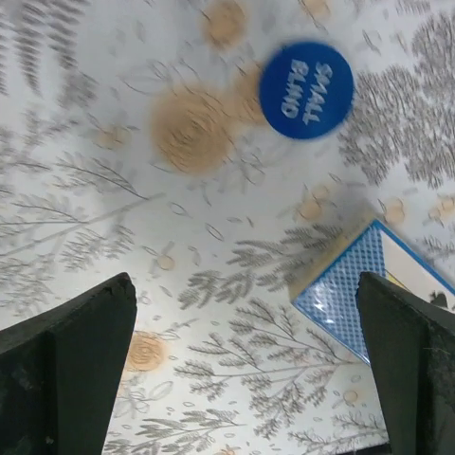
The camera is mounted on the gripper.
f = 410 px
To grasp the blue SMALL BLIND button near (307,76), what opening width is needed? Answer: approximately 4.9 centimetres
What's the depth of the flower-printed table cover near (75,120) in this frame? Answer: approximately 21.8 centimetres
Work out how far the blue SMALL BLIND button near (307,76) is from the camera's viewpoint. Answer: approximately 20.7 centimetres
